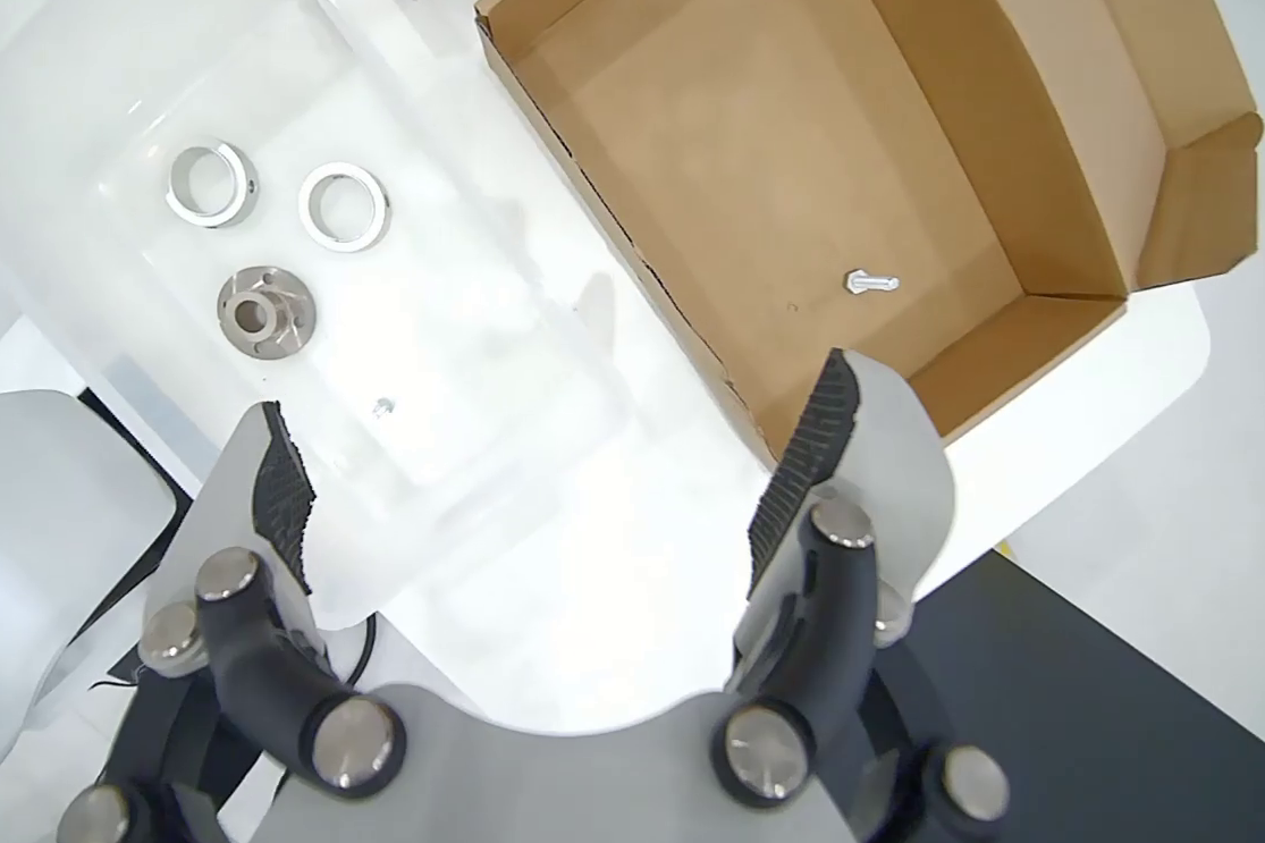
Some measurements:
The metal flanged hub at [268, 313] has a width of 6 cm.
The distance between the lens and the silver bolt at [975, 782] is 6 cm.
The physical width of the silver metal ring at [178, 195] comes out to 5 cm.
